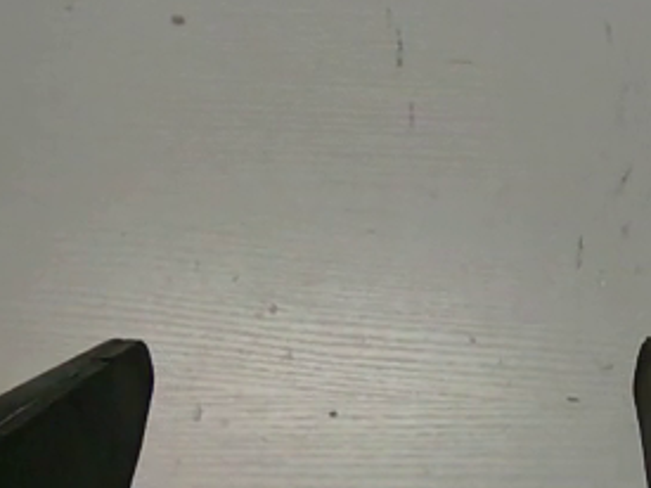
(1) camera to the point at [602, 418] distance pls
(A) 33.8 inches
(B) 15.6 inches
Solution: (B) 15.6 inches
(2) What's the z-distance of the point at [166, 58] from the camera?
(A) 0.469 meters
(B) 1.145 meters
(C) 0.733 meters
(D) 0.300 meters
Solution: (A) 0.469 meters
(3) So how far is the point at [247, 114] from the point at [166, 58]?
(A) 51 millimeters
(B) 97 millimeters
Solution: (A) 51 millimeters
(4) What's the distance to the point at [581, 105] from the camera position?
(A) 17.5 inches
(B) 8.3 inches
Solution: (A) 17.5 inches
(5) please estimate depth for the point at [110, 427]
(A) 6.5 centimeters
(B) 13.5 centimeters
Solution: (B) 13.5 centimeters
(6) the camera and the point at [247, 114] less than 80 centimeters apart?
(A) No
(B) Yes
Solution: (B) Yes
